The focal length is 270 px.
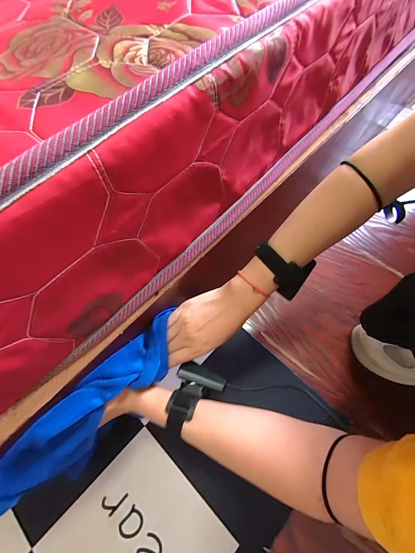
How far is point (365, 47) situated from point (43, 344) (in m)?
0.613

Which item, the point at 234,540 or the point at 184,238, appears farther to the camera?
the point at 234,540

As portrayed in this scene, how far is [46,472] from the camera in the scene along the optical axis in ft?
1.061

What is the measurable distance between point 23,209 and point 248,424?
0.997ft

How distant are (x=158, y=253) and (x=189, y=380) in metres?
0.187

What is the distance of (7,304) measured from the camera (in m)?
0.205

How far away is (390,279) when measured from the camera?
57.3cm

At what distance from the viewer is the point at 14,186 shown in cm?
17.1

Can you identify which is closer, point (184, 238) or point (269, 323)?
point (184, 238)

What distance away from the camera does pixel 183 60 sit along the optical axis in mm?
215

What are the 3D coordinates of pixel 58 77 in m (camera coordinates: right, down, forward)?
(-0.125, -0.168, 0.224)

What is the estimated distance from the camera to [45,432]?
30.9cm

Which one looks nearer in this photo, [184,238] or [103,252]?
[103,252]

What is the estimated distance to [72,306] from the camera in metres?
0.263

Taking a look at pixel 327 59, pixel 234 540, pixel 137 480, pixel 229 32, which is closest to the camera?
pixel 229 32

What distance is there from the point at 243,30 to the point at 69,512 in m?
0.677

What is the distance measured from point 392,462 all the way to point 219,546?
358 millimetres

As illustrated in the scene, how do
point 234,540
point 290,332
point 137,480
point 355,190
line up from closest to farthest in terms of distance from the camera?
point 355,190
point 234,540
point 137,480
point 290,332

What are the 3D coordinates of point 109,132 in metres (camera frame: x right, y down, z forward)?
(-0.071, -0.106, 0.196)

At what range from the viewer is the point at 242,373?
0.523 m

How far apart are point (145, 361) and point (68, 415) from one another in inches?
3.93

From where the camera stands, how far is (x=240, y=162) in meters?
0.337

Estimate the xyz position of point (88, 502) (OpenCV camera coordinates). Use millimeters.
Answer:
(-187, 356, 447)
